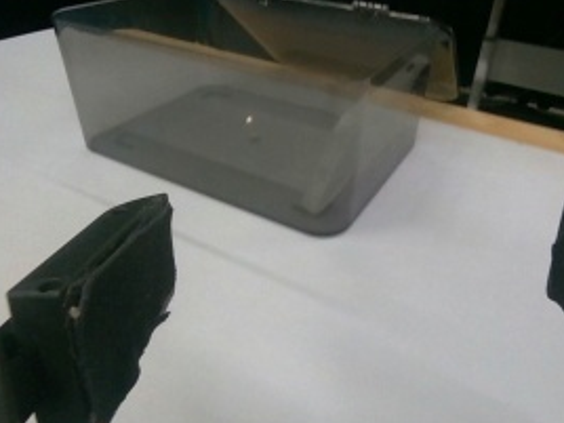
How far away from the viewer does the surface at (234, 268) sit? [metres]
Roughly 0.257 metres.
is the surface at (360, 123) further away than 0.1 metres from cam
Yes.
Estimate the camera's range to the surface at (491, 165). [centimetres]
It's 35.0 centimetres away.
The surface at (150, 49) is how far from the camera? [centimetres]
That's 26.9 centimetres.
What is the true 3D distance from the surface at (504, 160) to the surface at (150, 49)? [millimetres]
276 millimetres
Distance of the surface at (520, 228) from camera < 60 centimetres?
Yes.
